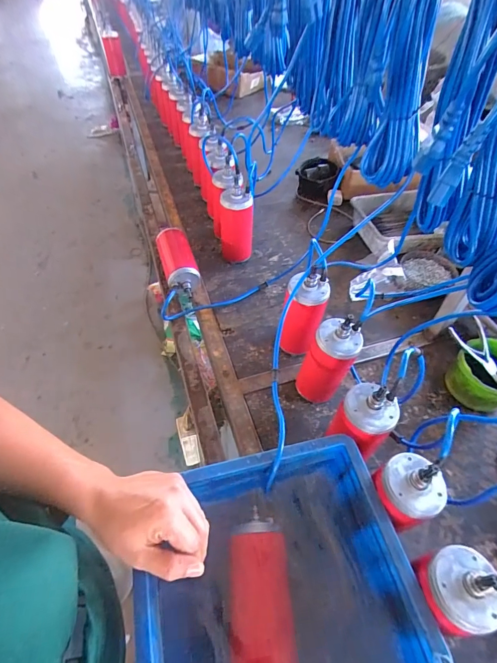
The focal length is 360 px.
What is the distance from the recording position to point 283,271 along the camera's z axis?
0.87 m

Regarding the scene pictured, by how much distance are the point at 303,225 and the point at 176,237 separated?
14.37 inches

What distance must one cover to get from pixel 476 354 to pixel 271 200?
683 mm

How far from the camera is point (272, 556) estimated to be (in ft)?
1.50

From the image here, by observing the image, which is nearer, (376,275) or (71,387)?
(376,275)

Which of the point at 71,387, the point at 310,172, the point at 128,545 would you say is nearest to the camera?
the point at 128,545

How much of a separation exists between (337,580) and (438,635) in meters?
0.11

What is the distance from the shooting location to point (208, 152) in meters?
0.90

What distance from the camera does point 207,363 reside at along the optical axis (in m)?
1.49

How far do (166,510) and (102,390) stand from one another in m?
1.32

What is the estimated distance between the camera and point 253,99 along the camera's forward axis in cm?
153.8

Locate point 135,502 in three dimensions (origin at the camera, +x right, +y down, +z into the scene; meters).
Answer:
(-0.114, 0.172, 0.359)

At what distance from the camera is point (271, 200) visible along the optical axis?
1.06 meters

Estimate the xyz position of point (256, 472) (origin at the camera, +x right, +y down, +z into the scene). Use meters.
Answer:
(0.011, 0.189, 0.479)

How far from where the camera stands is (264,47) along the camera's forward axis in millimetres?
724

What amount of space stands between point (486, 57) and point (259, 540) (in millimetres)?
612

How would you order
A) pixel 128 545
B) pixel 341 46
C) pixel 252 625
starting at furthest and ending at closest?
pixel 341 46 → pixel 252 625 → pixel 128 545

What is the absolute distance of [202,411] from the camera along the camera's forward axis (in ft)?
2.19

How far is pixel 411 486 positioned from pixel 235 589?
0.827ft

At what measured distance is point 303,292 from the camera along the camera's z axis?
0.61 m

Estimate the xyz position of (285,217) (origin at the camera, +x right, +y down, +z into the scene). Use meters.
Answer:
(0.109, -0.338, 1.059)

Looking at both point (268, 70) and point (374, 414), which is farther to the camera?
point (268, 70)

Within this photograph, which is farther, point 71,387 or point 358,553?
point 71,387
